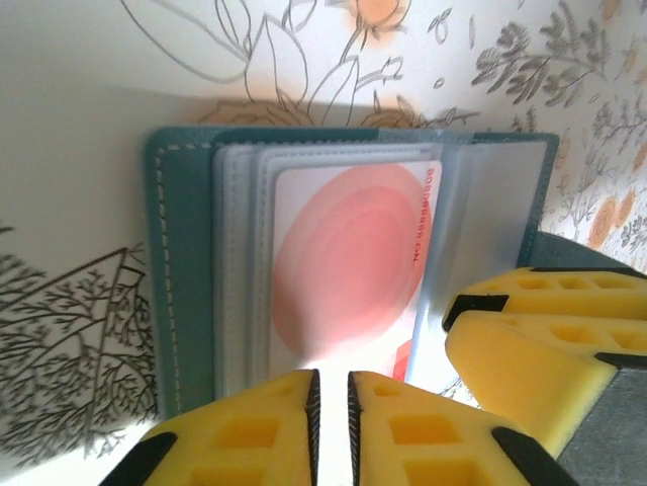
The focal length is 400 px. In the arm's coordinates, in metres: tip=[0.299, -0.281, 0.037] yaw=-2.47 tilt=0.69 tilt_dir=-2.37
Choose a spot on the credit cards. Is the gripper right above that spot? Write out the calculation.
Credit cards: pixel (349, 273)
Going straight down, the gripper lands at: (307, 365)
Gap right in the picture ≈ 0.013 m
Gap up in the picture ≈ 0.023 m
Picture right, in the arm's axes = (cos(yaw), sin(yaw)) = (cos(-2.47), sin(-2.47)) = (-0.783, -0.622)
Picture up, in the arm's axes = (-sin(yaw), cos(yaw)) = (0.622, -0.783)
Move = gap right × picture right + gap up × picture up = 0.013 × (-0.783, -0.622) + 0.023 × (0.622, -0.783) = (0.004, -0.026) m
New position = tip + move = (0.299, -0.281) + (0.004, -0.026) = (0.303, -0.307) m
Length of the move = √(0.004² + (-0.026)²) = 0.026 m
Lined up (within 0.02 m)? 0.026 ≥ 0.02, so no
